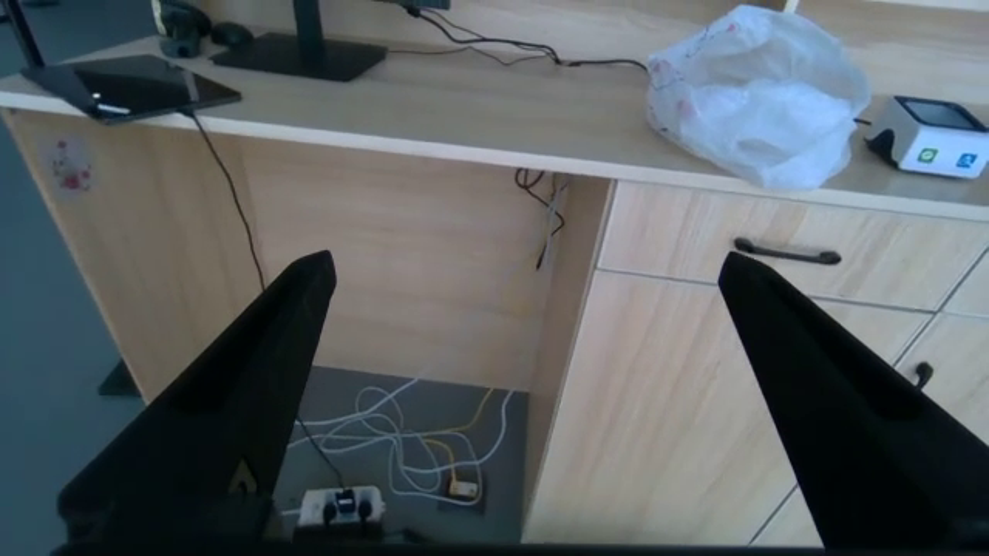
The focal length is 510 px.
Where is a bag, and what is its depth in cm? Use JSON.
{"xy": [761, 94], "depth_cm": 53.4}
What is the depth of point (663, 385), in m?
0.792
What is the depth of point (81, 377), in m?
1.424
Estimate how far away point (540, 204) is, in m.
1.141
